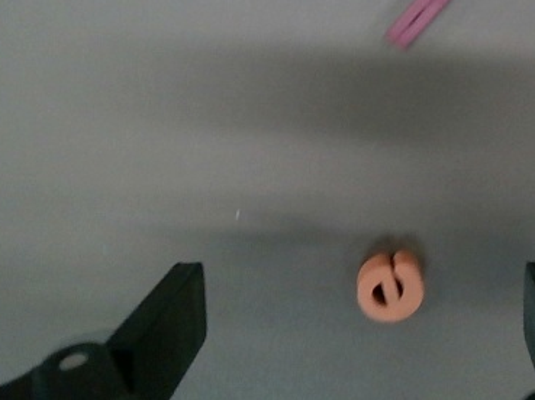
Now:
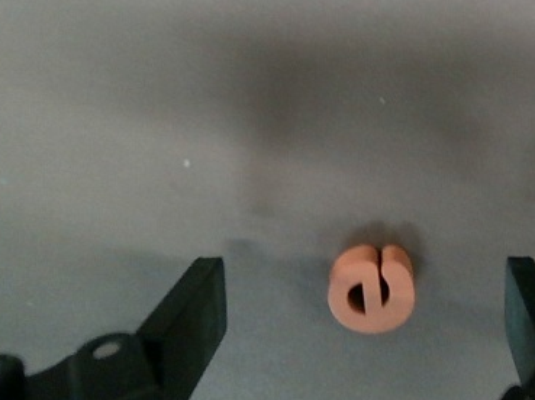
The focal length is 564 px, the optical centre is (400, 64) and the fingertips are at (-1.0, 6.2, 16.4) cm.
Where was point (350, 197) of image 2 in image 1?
[364, 213]
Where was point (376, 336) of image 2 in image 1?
[397, 323]
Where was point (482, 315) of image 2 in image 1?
[479, 295]
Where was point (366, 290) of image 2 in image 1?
[385, 288]
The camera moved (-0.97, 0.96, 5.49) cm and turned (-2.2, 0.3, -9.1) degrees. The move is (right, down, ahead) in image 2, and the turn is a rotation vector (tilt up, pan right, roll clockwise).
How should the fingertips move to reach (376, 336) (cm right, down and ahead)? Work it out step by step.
Same point in image 1: (397, 323)
Lens distortion: small
With the camera's turn undone = (397, 323) rotated by (2.2, -0.3, 9.1) degrees = (356, 293)
Shift in y = 293 - 336 = -43 px
Pixels from centre = 293 - 64 = 229 px
Depth = (focal length * move down - pixels from centre * move ahead) / shift = (564 * 0.96 - 229 * 5.49) / (-43) = (541.44 - 1257.21) / (-43) = -715.77 / (-43) = 16.6 cm
Right of the camera = (x - centre x) * depth / focal length = (376 - 400) * 16.6 / 564 = -0.7 cm
Down from the camera = (y - centre y) * depth / focal length = (336 - 64) * 16.6 / 564 = 8.0 cm
Offset = (right, down, depth) - fingertips = (-0.7, 8.0, 16.6) - (-1.0, 6.2, 16.4) = (0.3, 1.8, 0.2) cm
If I closed now, would that point be between the fingertips? no
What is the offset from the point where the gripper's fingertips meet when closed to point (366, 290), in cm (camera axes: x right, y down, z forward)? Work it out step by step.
Same point in image 1: (385, 288)
Lens distortion: small
With the camera's turn undone = (385, 288) rotated by (2.2, -0.3, 9.1) degrees = (349, 258)
Shift in y = 258 - 290 = -32 px
Pixels from centre = 258 - 64 = 194 px
Depth = (focal length * move down - pixels from centre * move ahead) / shift = (564 * 0.96 - 194 * 5.49) / (-32) = (541.44 - 1065.06) / (-32) = -523.62 / (-32) = 16.4 cm
Right of the camera = (x - centre x) * depth / focal length = (366 - 400) * 16.4 / 564 = -1.0 cm
Down from the camera = (y - centre y) * depth / focal length = (290 - 64) * 16.4 / 564 = 6.6 cm
Offset = (right, down, depth) - fingertips = (-1.0, 6.6, 16.4) - (-1.0, 6.2, 16.4) = (0.0, 0.4, 0.0) cm
If I closed now, would that point be between the fingertips? yes
